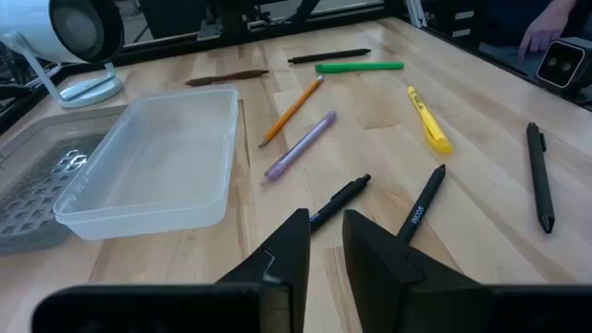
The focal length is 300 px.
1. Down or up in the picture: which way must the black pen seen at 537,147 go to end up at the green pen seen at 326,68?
up
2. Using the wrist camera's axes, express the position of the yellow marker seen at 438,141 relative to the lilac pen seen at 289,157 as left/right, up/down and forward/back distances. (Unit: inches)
6.1 in to the right, 0.6 in up and 0.4 in back
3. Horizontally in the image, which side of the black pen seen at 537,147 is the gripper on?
left
